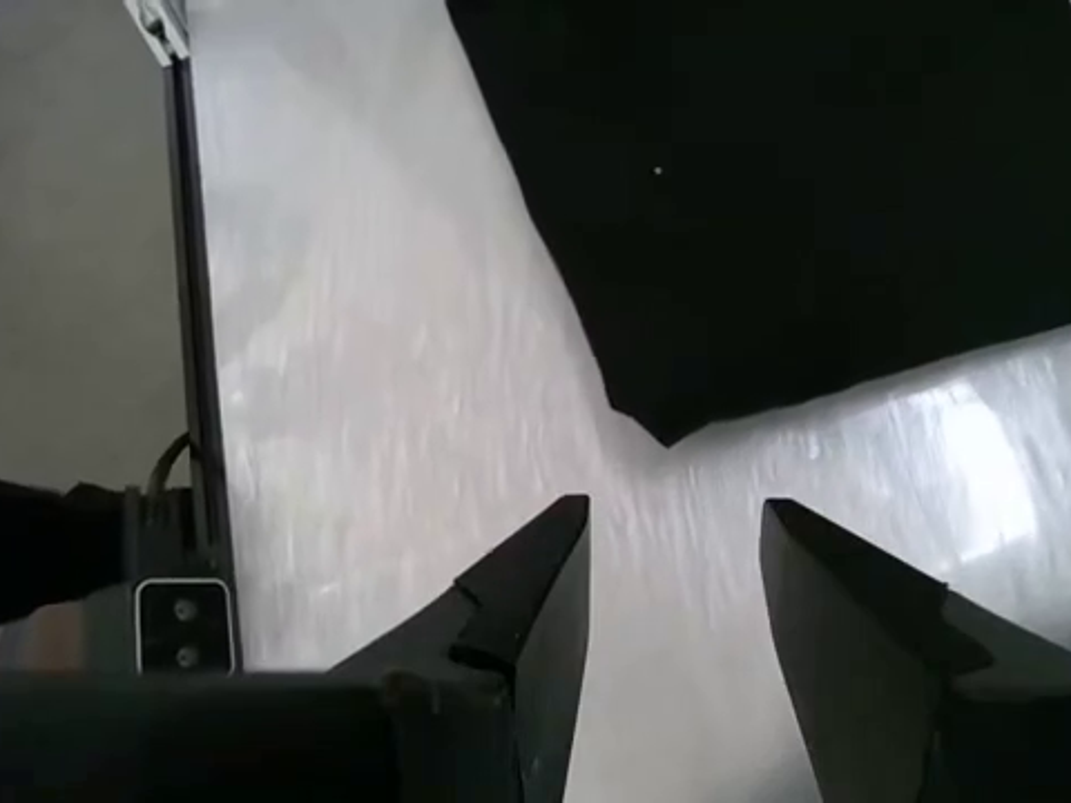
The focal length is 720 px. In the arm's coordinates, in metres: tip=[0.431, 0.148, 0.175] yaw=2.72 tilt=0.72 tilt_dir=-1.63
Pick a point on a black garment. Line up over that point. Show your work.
Black garment: pixel (851, 186)
Going straight down, the gripper lands at: (770, 588)
Offset right in the image ≈ 0.043 m
Offset up in the image ≈ 0.149 m
Image right, in the arm's axes = (cos(yaw), sin(yaw)) = (cos(2.72), sin(2.72)) = (-0.912, 0.409)
Image up, in the arm's axes = (-sin(yaw), cos(yaw)) = (-0.409, -0.912)
Move = offset right × image right + offset up × image up = 0.043 × (-0.912, 0.409) + 0.149 × (-0.409, -0.912) = (-0.100, -0.118) m
Target = tip + move = (0.431, 0.148) + (-0.100, -0.118) = (0.331, 0.030) m
Length of the move = √((-0.100)² + (-0.118)²) = 0.155 m
Lined up already (within 0.02 m)? 0.155 ≥ 0.02, so no
